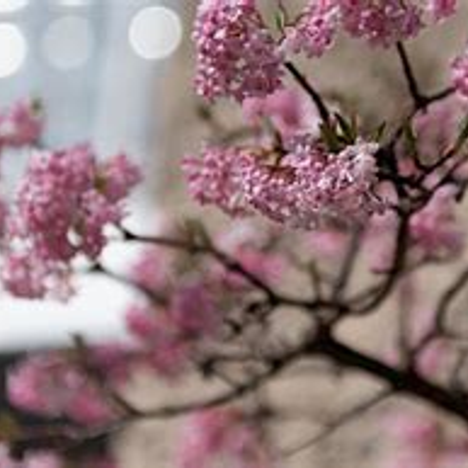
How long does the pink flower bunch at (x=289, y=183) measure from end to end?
0.3ft.

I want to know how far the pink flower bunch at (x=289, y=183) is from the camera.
4.8ft.

